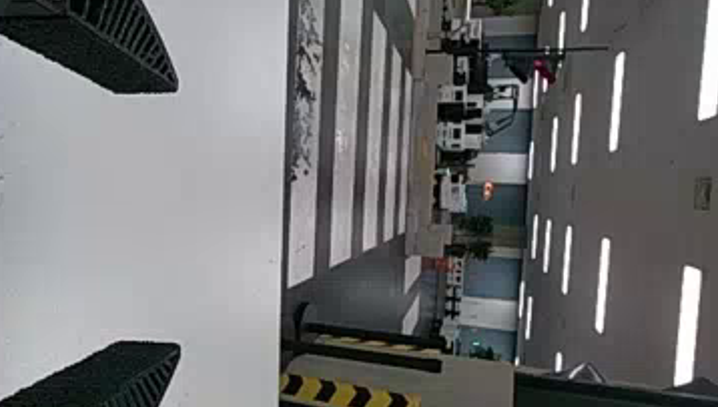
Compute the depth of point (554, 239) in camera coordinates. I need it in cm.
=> 965.0
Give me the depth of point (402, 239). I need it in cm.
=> 631.3
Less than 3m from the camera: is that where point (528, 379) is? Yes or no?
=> Yes.
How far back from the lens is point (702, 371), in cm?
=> 328.3
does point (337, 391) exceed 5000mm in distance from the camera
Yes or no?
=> No.
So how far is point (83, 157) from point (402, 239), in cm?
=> 609.4
